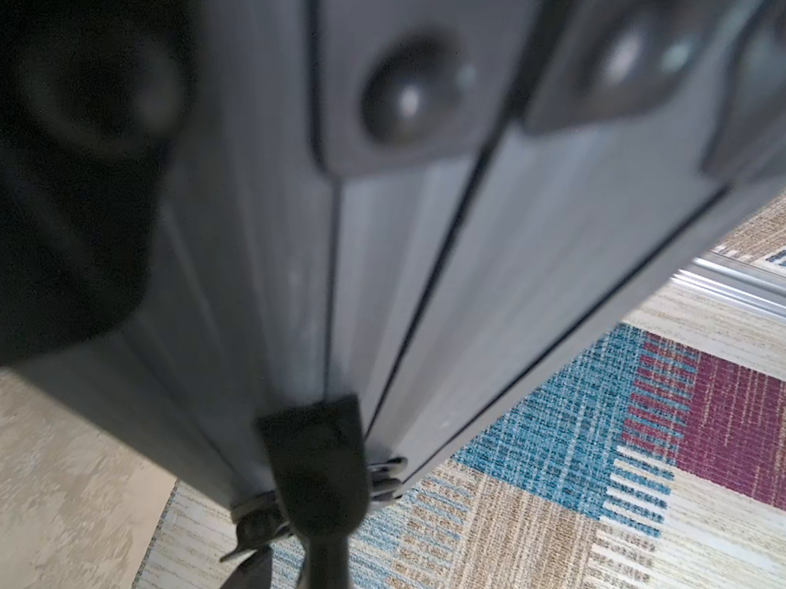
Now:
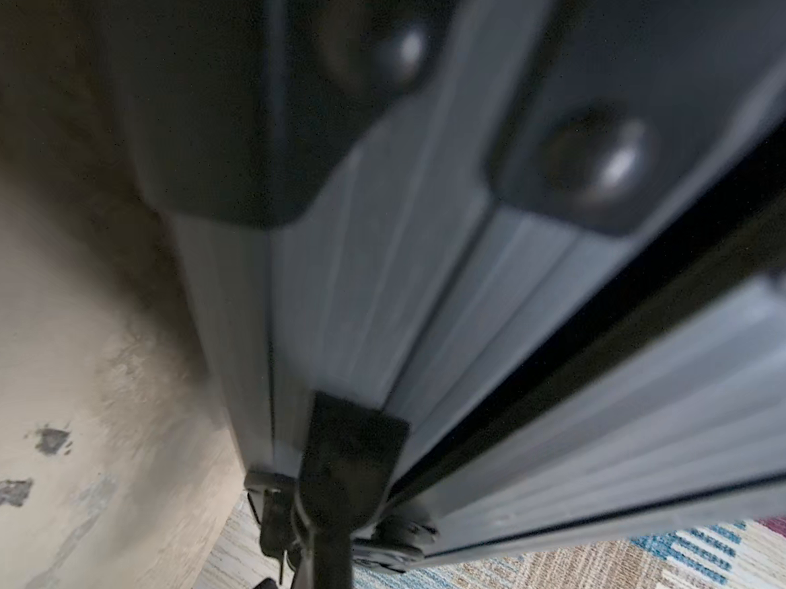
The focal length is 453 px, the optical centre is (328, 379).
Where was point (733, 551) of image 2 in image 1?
[664, 502]
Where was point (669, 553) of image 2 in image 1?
[601, 512]
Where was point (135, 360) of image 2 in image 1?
out of view
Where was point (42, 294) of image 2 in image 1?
out of view
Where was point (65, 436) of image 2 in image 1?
out of view
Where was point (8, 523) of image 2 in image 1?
out of view
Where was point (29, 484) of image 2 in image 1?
out of view
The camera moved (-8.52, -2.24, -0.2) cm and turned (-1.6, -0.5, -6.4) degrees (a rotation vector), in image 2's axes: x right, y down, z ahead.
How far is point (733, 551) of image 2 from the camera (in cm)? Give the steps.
In image 1: (664, 502)
Lens distortion: small, but non-square pixels can throw off triangulation
Depth ≈ 47.6 cm
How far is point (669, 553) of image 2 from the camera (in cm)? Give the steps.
In image 1: (601, 512)
Lens distortion: small, but non-square pixels can throw off triangulation
Depth ≈ 48.0 cm
